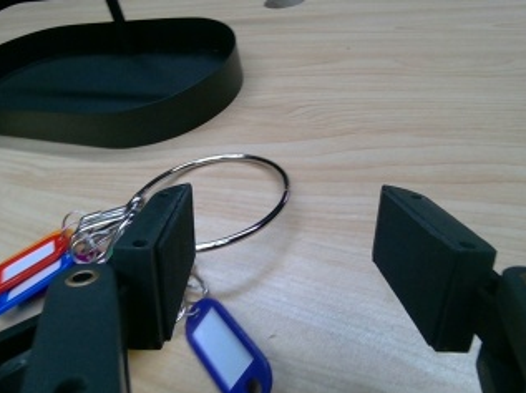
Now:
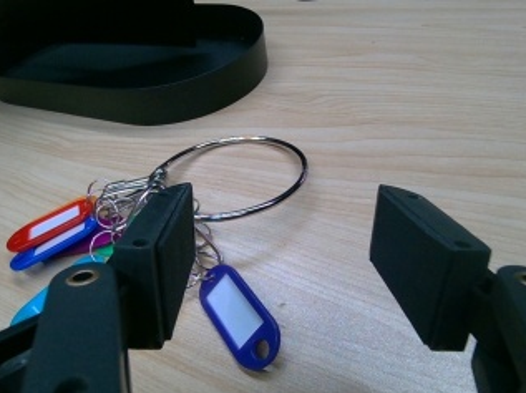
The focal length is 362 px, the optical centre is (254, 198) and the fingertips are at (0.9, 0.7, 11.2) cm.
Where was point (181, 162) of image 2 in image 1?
[159, 186]
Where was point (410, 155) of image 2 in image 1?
[393, 164]
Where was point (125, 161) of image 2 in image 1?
[101, 188]
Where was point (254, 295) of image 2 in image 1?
[242, 330]
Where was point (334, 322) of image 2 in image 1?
[327, 352]
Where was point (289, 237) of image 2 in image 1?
[275, 262]
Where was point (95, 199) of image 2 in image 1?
[71, 234]
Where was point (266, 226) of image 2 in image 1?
[251, 251]
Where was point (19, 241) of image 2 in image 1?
out of view
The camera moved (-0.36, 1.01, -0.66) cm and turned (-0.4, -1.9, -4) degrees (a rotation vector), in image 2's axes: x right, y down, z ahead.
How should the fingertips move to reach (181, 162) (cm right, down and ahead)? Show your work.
Same point in image 1: (159, 186)
Lens distortion: small
Corrected for the turn = (159, 186) rotated by (0.4, 1.9, 4) degrees = (173, 177)
Parallax in y = 177 - 162 = 15 px
Pixels from centre = 177 - 198 = -21 px
Depth = (focal length × move down - pixels from centre × move ahead) / parallax = (362 × 1.01 - (-21) × (-0.66)) / 15 = (365.62 - 13.86) / 15 = 351.76 / 15 = 23.5 cm
Right of the camera = (x - centre x) × depth / focal length = (181 - 254) × 23.5 / 362 = -4.7 cm
Down from the camera = (y - centre y) × depth / focal length = (162 - 198) × 23.5 / 362 = -2.3 cm
From the fingertips = (right, down, depth) - fingertips = (-4.7, -2.3, 23.5) - (0.9, 0.7, 11.2) = (-5.6, -3.0, 12.3) cm
Between the fingers? no
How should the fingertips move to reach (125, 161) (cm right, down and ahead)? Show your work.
Same point in image 1: (101, 188)
Lens distortion: small
Corrected for the turn = (101, 188) rotated by (0.4, 1.9, 4) degrees = (116, 176)
Parallax in y = 176 - 161 = 15 px
Pixels from centre = 176 - 198 = -22 px
Depth = (focal length × move down - pixels from centre × move ahead) / parallax = (362 × 1.01 - (-22) × (-0.66)) / 15 = (365.62 - 14.52) / 15 = 351.1 / 15 = 23.4 cm
Right of the camera = (x - centre x) × depth / focal length = (125 - 254) × 23.4 / 362 = -8.3 cm
Down from the camera = (y - centre y) × depth / focal length = (161 - 198) × 23.4 / 362 = -2.4 cm
From the fingertips = (right, down, depth) - fingertips = (-8.3, -2.4, 23.4) - (0.9, 0.7, 11.2) = (-9.2, -3.1, 12.2) cm
Between the fingers? no
